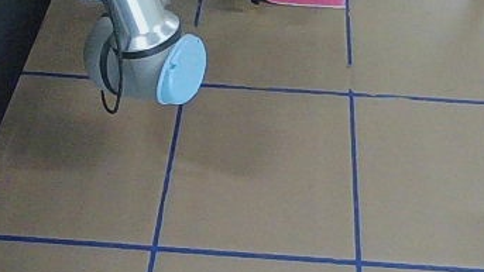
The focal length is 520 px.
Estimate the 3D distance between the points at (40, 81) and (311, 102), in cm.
65.6
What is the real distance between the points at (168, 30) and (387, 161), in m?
0.585
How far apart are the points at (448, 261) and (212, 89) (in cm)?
63.1
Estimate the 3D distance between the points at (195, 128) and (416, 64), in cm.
56.9
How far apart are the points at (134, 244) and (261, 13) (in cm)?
68.6
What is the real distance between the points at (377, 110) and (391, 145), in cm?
9.8
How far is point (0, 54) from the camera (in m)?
1.361
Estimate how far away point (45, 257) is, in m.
1.008
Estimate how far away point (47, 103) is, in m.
1.217
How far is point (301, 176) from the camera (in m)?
1.111
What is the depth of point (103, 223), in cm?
104.9
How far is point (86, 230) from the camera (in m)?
1.039
